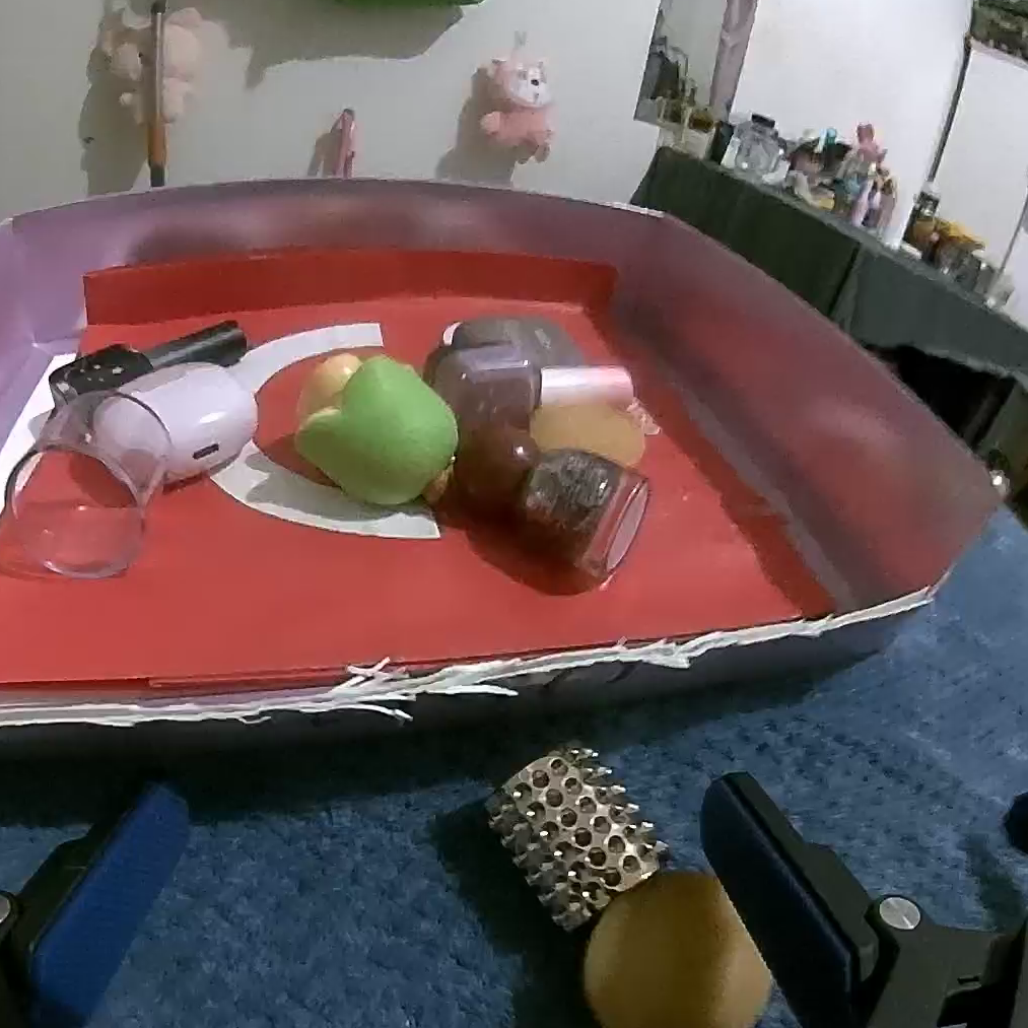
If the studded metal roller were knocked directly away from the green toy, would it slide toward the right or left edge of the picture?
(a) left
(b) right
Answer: (b)
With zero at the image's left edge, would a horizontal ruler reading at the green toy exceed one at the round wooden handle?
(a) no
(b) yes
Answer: (a)
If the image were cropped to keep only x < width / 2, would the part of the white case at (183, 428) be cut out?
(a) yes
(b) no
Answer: (b)
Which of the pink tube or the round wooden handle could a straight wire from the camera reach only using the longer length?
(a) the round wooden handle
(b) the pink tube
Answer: (b)
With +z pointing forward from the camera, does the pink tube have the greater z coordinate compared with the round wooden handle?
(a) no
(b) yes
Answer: (b)
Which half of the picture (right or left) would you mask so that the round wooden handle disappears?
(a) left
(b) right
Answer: (b)
